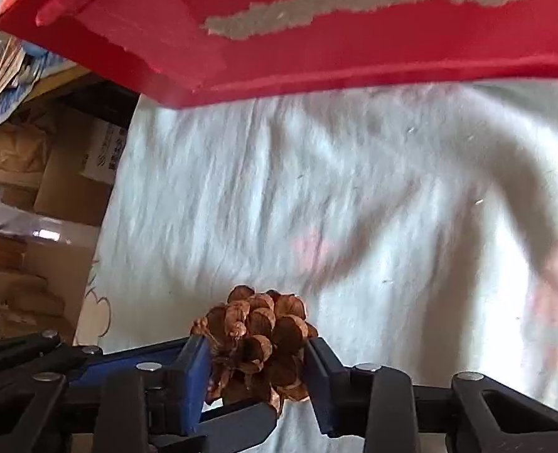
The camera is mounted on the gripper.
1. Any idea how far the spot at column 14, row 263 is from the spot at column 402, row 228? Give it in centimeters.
I'd say 264.5cm.
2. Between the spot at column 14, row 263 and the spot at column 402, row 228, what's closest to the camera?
The spot at column 402, row 228.
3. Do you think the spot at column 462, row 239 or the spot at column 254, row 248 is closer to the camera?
That's the spot at column 462, row 239.
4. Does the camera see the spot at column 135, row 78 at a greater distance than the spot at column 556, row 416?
Yep
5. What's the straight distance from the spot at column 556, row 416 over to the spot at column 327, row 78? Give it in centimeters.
About 16.8cm, straight-line.
